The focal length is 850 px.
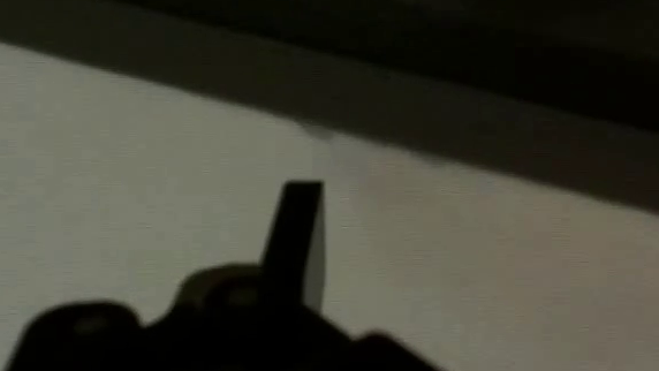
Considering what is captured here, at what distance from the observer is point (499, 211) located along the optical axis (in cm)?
17.2

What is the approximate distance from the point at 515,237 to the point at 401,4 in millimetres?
60

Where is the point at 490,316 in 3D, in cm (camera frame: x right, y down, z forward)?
(3.5, 2.8, 18.5)

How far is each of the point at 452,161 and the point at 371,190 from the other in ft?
0.062

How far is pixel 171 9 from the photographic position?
214mm

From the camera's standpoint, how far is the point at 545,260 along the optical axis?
0.571 ft

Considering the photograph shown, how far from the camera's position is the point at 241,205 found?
0.189m

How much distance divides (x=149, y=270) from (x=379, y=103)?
0.232 feet

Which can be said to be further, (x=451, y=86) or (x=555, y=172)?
(x=451, y=86)

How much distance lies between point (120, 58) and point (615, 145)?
0.108 m

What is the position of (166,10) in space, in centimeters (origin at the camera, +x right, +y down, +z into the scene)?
(-4.1, -4.4, 21.4)

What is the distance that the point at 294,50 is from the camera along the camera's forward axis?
0.196 m

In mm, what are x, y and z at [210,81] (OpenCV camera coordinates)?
(-25, -22, 181)

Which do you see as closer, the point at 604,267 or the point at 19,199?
the point at 604,267

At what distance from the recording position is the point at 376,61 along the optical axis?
20.1 centimetres

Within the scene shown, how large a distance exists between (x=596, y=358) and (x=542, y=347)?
1.2 centimetres

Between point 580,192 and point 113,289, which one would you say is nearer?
point 580,192

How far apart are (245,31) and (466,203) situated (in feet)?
0.241

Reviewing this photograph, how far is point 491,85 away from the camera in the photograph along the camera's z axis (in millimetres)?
195

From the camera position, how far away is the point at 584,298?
0.577ft

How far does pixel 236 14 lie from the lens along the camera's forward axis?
0.208m
